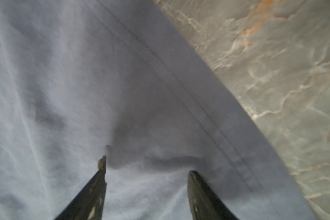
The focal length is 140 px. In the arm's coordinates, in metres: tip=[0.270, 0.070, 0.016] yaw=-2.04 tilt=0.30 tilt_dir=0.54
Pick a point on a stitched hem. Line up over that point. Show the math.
Stitched hem: pixel (203, 95)
Spot straight below the gripper: (149, 167)
Error right in the image: about 0.031 m
Error up in the image: about 0.055 m
Image right, in the arm's axes = (cos(yaw), sin(yaw)) = (cos(-2.04), sin(-2.04)) = (-0.452, -0.892)
Image up, in the arm's axes = (-sin(yaw), cos(yaw)) = (0.892, -0.452)
Move = error right * image right + error up * image up = 0.031 * (-0.452, -0.892) + 0.055 * (0.892, -0.452) = (0.035, -0.053) m
Goal = tip + move = (0.270, 0.070) + (0.035, -0.053) = (0.305, 0.017) m
Length of the move = sqrt(0.035^2 + (-0.053)^2) = 0.064 m
Already lined up (within 0.02 m)? 0.064 >= 0.02, so no
